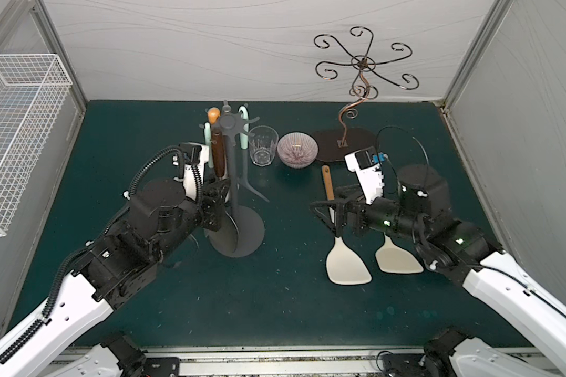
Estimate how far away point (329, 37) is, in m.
0.91
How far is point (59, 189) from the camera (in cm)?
102.9
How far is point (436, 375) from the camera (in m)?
0.66
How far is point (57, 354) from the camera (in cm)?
45.5
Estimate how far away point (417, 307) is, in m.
0.85
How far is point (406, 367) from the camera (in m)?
0.76
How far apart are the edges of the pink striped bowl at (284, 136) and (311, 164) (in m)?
0.11
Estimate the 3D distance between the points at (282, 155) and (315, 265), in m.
0.31
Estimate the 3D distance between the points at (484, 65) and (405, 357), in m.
0.81
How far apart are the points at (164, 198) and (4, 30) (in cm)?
61.9
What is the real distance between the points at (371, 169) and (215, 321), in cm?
47.0
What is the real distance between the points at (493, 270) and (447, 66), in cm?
81.9
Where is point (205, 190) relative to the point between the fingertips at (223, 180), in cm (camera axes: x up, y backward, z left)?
-0.7, 8.6, 2.3
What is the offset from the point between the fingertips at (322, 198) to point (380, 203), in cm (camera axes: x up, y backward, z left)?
0.4, 9.2, -8.0
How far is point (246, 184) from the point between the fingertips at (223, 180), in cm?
12.7
